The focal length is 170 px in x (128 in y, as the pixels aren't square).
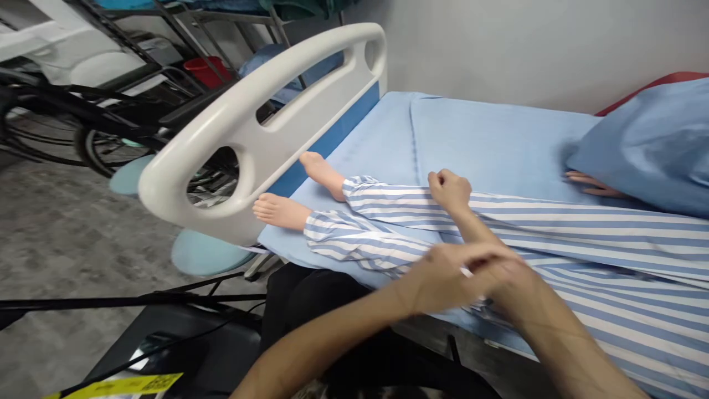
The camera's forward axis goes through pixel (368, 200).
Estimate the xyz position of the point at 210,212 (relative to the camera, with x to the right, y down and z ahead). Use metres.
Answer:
(-0.293, 0.030, 0.320)

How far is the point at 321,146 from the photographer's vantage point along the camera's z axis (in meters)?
0.501

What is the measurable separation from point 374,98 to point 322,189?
1.786 feet

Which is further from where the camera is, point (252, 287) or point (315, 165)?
point (252, 287)

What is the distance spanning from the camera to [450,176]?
12.99 inches

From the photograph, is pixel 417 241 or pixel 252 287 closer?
pixel 417 241

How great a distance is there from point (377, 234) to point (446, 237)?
0.184 metres

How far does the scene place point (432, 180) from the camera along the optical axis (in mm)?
345

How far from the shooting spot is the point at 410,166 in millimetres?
507

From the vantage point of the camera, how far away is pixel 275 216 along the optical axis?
315 mm

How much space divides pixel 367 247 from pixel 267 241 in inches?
10.46

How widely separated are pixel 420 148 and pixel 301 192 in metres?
0.399

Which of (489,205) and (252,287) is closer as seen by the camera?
(489,205)

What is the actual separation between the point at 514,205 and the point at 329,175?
1.287 ft

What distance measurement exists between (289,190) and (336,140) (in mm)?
260

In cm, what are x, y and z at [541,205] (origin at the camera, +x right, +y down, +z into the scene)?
(35.0, 1.3, 34.7)

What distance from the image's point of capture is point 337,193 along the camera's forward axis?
40.6 centimetres

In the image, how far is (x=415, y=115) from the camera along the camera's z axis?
0.617m

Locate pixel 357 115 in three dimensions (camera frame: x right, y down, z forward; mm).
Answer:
(-35, -400, 616)

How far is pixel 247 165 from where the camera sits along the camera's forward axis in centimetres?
33.6

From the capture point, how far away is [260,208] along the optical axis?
0.960 ft
